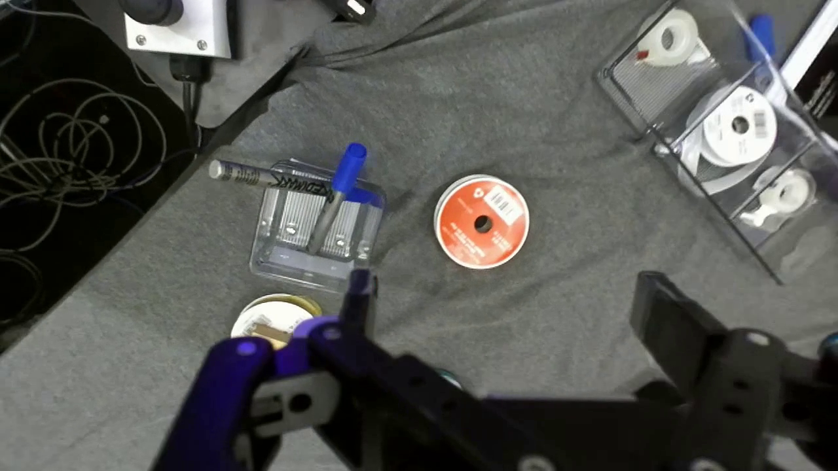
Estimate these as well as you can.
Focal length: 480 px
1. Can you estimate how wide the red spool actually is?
10.6 cm
